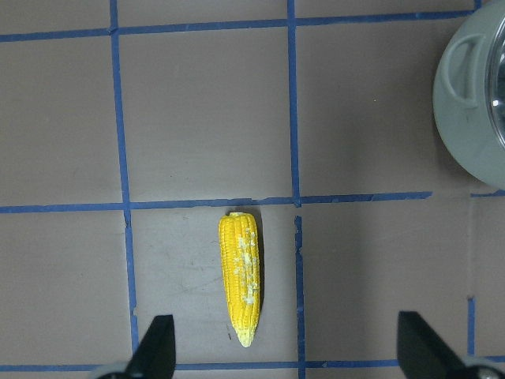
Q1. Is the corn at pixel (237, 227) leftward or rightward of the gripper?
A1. Left.

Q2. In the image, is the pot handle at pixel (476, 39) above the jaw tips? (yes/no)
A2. Yes.

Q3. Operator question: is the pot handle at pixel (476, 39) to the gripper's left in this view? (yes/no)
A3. No.

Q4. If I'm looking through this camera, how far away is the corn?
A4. About 47.5 cm.

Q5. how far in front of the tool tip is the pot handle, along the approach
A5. About 23.5 cm.

